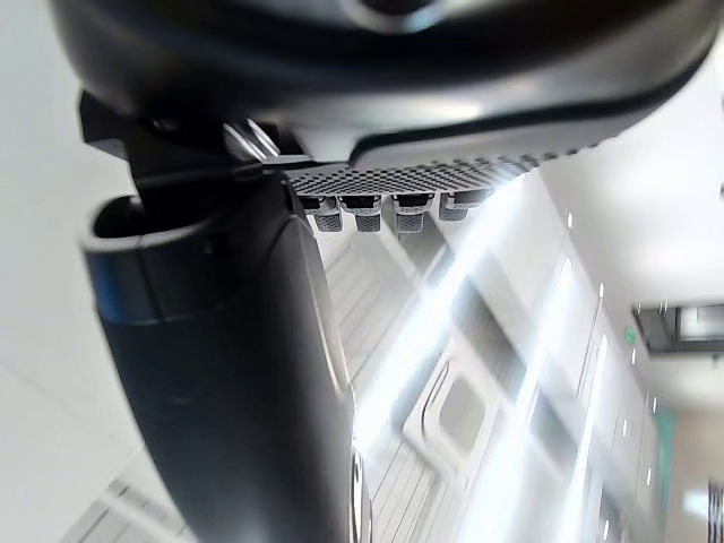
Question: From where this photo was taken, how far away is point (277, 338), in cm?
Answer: about 6.0 cm

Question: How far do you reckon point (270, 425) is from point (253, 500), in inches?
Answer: about 0.7 in

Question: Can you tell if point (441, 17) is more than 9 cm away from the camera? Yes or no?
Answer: no

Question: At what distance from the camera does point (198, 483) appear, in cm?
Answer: about 6.5 cm

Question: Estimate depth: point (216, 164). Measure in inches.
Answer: about 2.2 in

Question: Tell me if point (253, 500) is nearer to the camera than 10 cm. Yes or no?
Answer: yes

